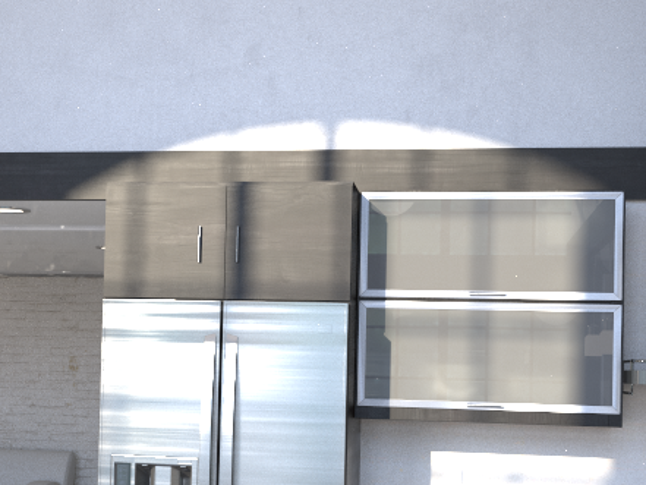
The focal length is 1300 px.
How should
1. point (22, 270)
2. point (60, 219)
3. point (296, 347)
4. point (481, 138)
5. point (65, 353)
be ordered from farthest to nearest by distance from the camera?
point (65, 353)
point (22, 270)
point (60, 219)
point (481, 138)
point (296, 347)

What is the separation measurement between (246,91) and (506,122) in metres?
1.01

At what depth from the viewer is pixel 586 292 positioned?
4.63m

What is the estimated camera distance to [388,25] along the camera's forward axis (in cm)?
515

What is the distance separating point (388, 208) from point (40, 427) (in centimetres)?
717

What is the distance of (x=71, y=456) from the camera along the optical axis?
35.6 feet

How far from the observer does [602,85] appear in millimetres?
5038

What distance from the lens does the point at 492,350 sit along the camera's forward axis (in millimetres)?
4642

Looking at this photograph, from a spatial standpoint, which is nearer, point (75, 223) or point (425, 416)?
point (425, 416)

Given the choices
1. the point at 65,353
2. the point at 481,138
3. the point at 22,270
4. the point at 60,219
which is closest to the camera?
the point at 481,138

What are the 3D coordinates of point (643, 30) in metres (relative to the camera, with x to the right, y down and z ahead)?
(1.18, -0.78, 5.04)

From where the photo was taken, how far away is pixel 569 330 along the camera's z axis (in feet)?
15.2

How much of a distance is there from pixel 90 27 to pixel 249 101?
29.0 inches

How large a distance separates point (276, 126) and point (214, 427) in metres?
1.35

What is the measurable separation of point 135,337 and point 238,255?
454mm

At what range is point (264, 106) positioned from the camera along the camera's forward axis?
516 centimetres

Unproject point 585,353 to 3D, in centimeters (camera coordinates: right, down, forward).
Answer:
(90, 39, 461)

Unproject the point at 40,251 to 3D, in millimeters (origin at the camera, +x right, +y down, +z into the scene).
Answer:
(-1903, 55, 8629)

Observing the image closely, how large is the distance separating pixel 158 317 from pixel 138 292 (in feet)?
0.47

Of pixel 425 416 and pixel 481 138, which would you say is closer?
pixel 425 416

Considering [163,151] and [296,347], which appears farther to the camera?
[163,151]

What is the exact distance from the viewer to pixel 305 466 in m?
4.33

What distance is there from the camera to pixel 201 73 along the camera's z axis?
5.20m
